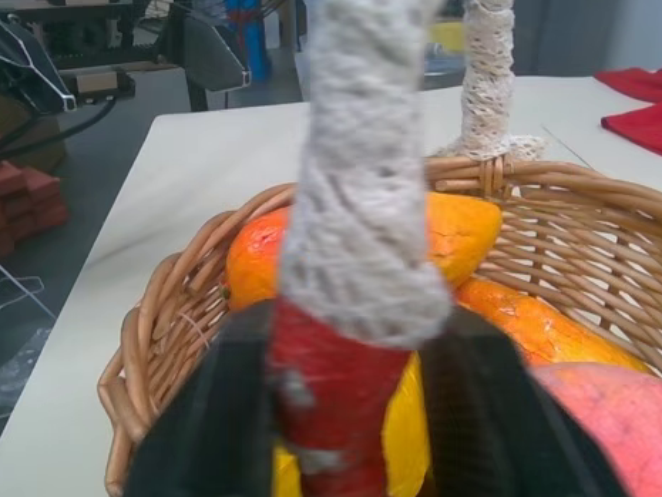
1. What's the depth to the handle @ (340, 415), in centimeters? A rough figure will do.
Approx. 7 centimetres.
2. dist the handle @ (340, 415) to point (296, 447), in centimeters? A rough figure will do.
Approx. 1 centimetre.
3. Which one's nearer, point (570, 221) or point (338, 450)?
Point (338, 450).
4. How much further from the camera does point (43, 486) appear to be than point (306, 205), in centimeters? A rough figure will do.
Approx. 16 centimetres.
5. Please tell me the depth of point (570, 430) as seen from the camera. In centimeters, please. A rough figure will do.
Approx. 6 centimetres.
